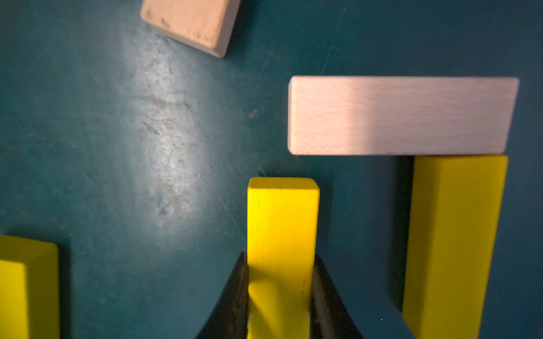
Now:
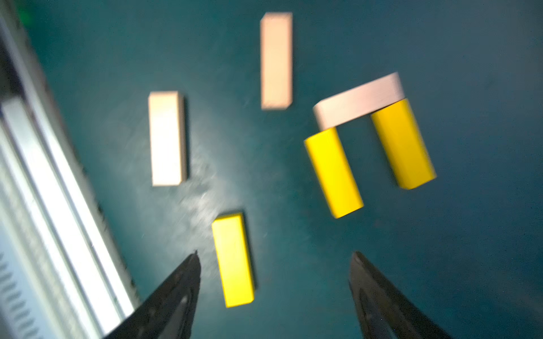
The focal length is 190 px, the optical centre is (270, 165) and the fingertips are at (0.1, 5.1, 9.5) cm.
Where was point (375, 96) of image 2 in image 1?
[446, 120]
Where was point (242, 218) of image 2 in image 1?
[55, 255]
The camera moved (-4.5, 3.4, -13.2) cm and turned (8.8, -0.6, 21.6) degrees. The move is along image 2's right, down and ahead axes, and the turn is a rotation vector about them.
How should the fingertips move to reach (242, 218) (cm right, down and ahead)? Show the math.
In image 1: (55, 255)
Lens distortion: small
Corrected for the turn = (55, 255) rotated by (-8.8, 0.6, -21.6) degrees = (92, 377)
Shift in y = 377 - 218 = 159 px
Pixels from centre = 377 - 165 = 212 px
Depth = (focal length × move down - pixels from centre × move ahead) / shift = (190 × 3.4 - 212 × (-13.2)) / 159 = (646 - (-2798.4)) / 159 = 3444.4 / 159 = 21.7 cm
Right of the camera ≈ -3.2 cm
Down from the camera ≈ 5.7 cm
From the fingertips = (right, down, depth) - fingertips = (-3.2, 5.7, 21.7) - (0.1, 5.1, 9.5) = (-3.3, 0.6, 12.2) cm
Would the fingertips close on that exact spot? no
